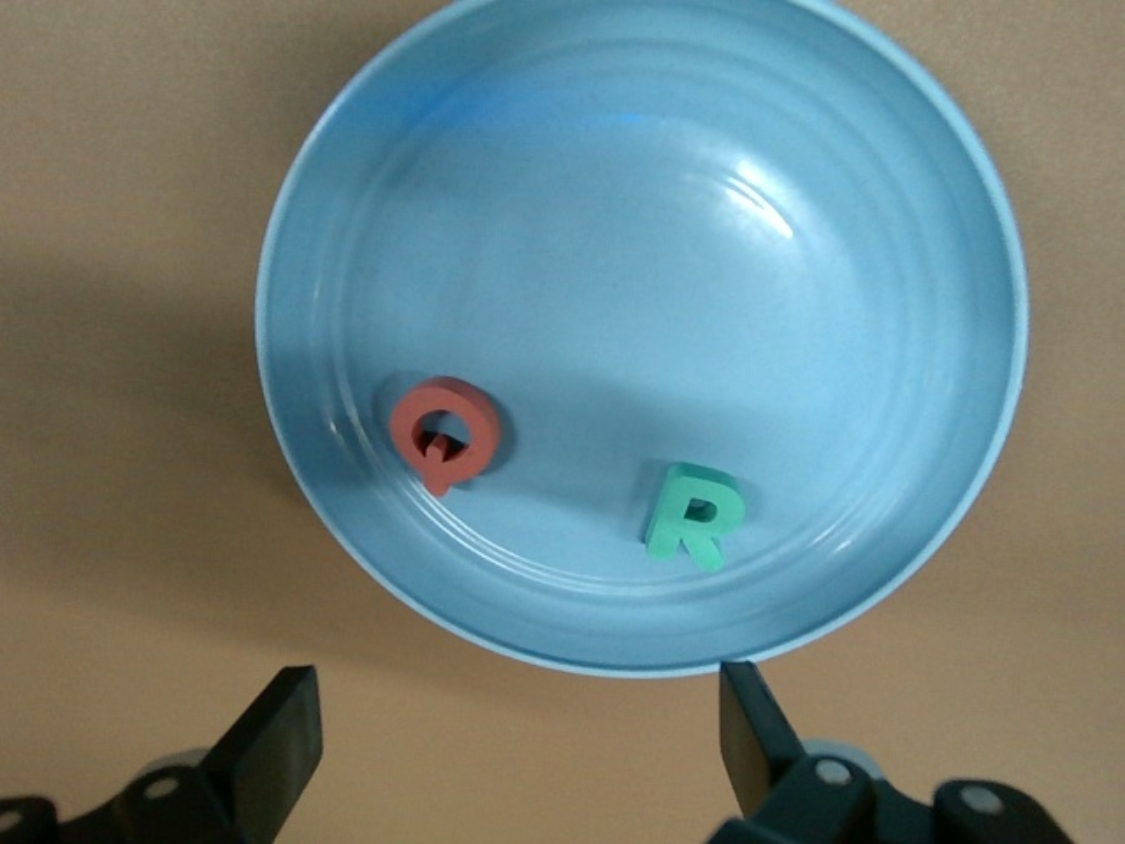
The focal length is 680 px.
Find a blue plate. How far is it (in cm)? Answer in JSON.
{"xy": [705, 232], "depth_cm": 17.9}
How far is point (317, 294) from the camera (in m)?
0.186
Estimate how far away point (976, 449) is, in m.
0.177
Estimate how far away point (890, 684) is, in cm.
24.4
